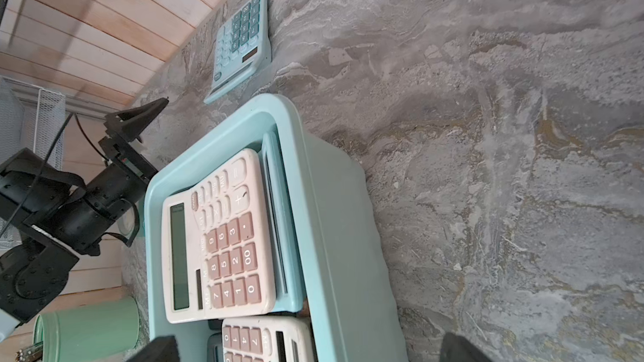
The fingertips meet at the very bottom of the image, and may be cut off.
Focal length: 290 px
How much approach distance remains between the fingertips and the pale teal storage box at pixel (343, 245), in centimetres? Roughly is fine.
It's 10 centimetres.
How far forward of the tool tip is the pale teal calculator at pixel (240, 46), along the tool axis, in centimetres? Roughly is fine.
About 41 centimetres along the axis.
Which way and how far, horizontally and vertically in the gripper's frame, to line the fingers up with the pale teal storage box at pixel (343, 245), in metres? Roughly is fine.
Go 0.02 metres to the right and 0.04 metres down.
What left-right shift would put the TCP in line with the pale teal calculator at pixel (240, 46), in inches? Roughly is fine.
Best guess: 4 inches to the left.
